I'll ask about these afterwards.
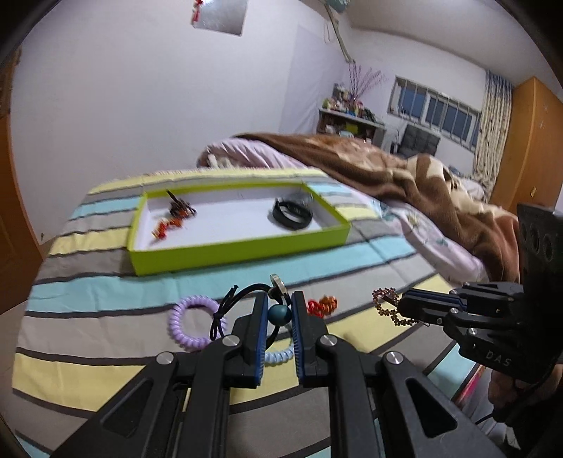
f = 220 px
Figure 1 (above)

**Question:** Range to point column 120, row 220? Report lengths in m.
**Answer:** Approx. 0.272 metres.

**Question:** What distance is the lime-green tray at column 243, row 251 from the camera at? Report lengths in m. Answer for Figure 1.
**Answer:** Approx. 0.236 metres.

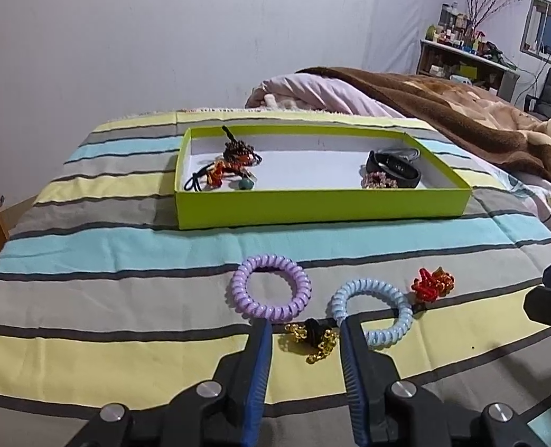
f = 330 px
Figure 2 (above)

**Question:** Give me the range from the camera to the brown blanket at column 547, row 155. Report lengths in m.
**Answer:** Approx. 0.582 metres.

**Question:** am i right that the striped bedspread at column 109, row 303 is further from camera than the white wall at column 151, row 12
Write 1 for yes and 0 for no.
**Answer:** 0

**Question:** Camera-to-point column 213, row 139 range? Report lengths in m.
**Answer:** Approx. 0.364 metres.

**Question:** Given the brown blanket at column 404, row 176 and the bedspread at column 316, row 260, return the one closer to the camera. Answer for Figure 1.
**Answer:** The bedspread.

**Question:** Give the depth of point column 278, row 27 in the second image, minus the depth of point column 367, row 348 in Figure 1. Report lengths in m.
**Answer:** 1.196 metres.

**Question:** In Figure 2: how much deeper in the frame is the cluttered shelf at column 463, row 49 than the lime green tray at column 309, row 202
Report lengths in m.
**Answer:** Approx. 1.710 metres.

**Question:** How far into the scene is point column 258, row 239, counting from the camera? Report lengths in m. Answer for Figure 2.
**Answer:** Approx. 0.250 metres.

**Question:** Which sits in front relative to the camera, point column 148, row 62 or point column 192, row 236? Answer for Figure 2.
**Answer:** Point column 192, row 236.

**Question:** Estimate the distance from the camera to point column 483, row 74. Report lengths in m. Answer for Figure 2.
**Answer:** Approx. 1.942 metres.

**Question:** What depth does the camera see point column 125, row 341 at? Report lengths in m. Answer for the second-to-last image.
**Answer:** Approx. 0.141 metres.

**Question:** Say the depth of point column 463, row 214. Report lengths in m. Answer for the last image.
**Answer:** Approx. 0.305 metres.

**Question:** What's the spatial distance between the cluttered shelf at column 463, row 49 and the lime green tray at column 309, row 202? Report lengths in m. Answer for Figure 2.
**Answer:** Approx. 2.602 metres.

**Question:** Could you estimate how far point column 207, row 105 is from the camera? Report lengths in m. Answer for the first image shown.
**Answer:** Approx. 1.186 metres.

